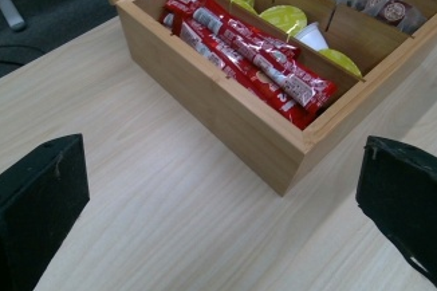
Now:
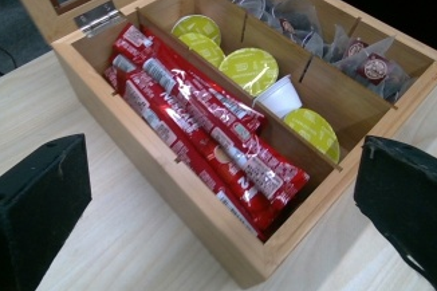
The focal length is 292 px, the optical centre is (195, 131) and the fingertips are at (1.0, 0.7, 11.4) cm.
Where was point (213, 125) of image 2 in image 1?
[255, 53]
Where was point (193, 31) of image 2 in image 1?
out of view
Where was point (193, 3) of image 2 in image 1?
out of view
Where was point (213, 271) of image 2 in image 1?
[255, 184]
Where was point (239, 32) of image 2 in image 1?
out of view
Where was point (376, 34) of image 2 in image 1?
out of view
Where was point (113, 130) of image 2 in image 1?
[166, 72]
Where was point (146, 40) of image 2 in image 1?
out of view
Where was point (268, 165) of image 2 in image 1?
[303, 80]
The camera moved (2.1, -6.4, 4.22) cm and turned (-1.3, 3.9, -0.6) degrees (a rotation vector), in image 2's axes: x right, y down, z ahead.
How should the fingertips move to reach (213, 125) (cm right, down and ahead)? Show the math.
Match in image 1: (255, 53)
Lens distortion: small
With the camera's turn undone = (255, 53) rotated by (1.3, -3.9, 0.6) degrees = (236, 47)
Disparity in y = 47 − 125 = -78 px
Pixels from centre = 47 − 131 = -84 px
Depth = (focal length × move down − pixels from centre × move ahead) ÷ disparity = (292 × (-6.4) − (-84) × 4.22) ÷ (-78) = (-1868.8 − (-354.48)) ÷ (-78) = -1514.32 ÷ (-78) = 19.4 cm
Right of the camera = (x − centre x) × depth ÷ focal length = (213 − 195) × 19.4 ÷ 292 = 1.2 cm
Down from the camera = (y − centre y) × depth ÷ focal length = (125 − 131) × 19.4 ÷ 292 = -0.4 cm
Offset = (right, down, depth) − fingertips = (1.2, -0.4, 19.4) − (1.0, 0.7, 11.4) = (0.2, -1.1, 8.0) cm
Would closing now pinch that exact spot? no
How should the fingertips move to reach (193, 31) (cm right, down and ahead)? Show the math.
Match in image 1: out of view, so can't triangulate
Estimated depth ≈ 28.4 cm
Right of the camera = (x − centre x) × depth ÷ focal length = (193 − 195) × 28.4 ÷ 292 = -0.2 cm
Down from the camera = (y − centre y) × depth ÷ focal length = (31 − 131) × 28.4 ÷ 292 = -9.7 cm
Offset = (right, down, depth) − fingertips = (-0.2, -9.7, 28.4) − (1.0, 0.7, 11.4) = (-1.2, -10.4, 17.0) cm
Would closing now pinch that exact spot? no
